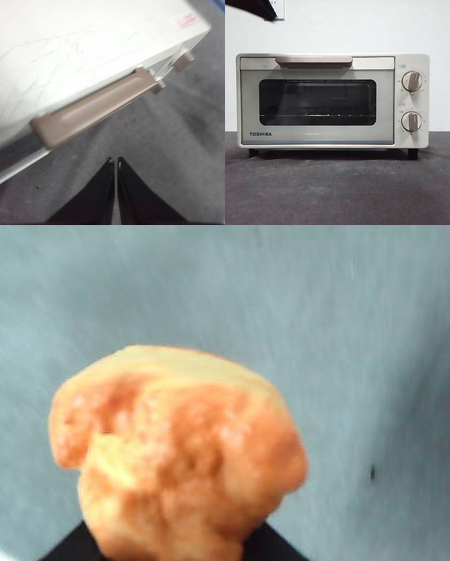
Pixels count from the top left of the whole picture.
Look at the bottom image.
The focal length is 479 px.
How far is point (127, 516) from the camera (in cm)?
7.9
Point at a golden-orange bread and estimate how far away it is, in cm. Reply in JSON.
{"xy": [178, 461], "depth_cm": 8.0}
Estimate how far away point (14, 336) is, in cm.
39.0
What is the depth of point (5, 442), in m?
0.364
